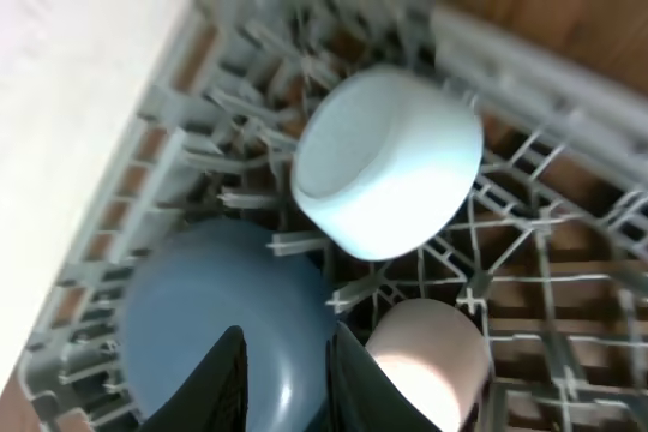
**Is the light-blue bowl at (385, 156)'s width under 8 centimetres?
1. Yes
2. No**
2

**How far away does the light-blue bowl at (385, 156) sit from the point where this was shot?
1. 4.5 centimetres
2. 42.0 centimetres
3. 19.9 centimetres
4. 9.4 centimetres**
3

